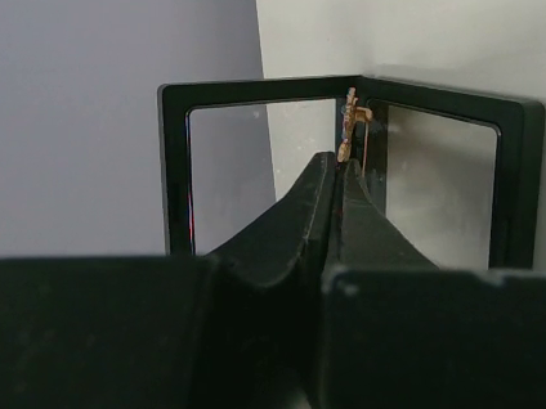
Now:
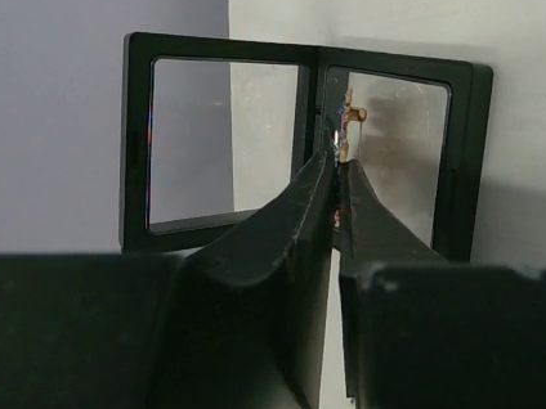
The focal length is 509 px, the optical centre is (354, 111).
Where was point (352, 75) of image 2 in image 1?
[392, 108]
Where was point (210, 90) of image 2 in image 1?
[240, 109]
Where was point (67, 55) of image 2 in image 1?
[94, 87]
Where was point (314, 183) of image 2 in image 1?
on the gripper
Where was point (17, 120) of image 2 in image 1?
[50, 158]
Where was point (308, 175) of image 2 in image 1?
on the gripper
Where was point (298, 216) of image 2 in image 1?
on the gripper
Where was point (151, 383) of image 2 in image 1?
on the gripper
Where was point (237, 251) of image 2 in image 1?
on the gripper
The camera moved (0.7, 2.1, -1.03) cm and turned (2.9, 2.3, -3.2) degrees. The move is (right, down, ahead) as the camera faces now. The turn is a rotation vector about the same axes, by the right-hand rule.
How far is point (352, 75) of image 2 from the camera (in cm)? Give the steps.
Same point in image 1: (392, 108)
Lens distortion: small
Without the rotation = (392, 108) rotated by (-2.9, -2.3, 3.2) degrees = (371, 135)
Parallax in y = 135 - 75 = 60 px
Pixels from centre = 135 - 111 = 24 px
Depth = (focal length * move down - pixels from centre * move ahead) / parallax = (509 * 2.1 - 24 * (-1.03)) / 60 = (1068.9 - (-24.72)) / 60 = 1093.62 / 60 = 18.2 cm
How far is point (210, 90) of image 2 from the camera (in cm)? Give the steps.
Same point in image 1: (240, 109)
Lens distortion: small
Without the rotation = (240, 109) rotated by (-2.9, -2.3, 3.2) degrees = (218, 128)
Parallax in y = 128 - 90 = 38 px
Pixels from centre = 128 - 111 = 17 px
Depth = (focal length * move down - pixels from centre * move ahead) / parallax = (509 * 2.1 - 17 * (-1.03)) / 38 = (1068.9 - (-17.51)) / 38 = 1086.41 / 38 = 28.6 cm
